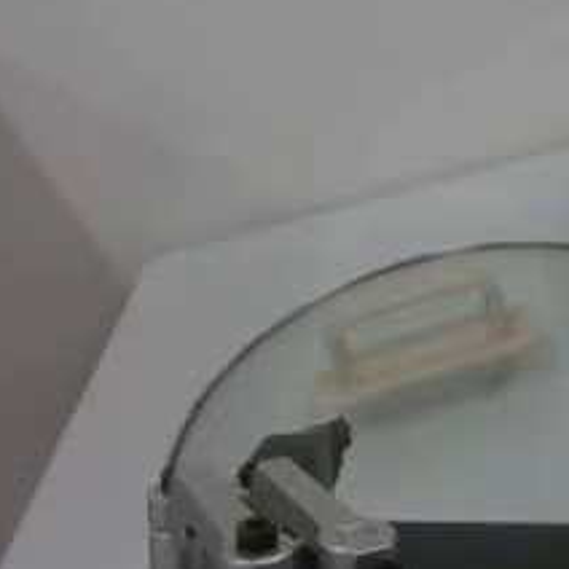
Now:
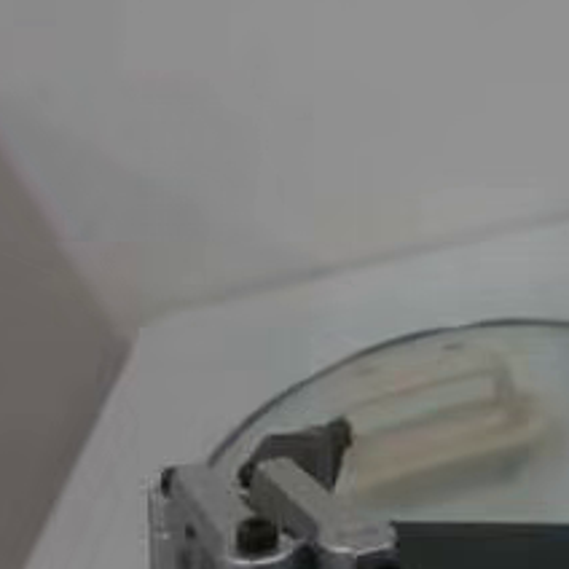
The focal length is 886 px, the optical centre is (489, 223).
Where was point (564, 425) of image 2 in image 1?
[556, 339]
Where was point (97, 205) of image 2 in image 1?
[91, 147]
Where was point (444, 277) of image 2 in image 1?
[437, 207]
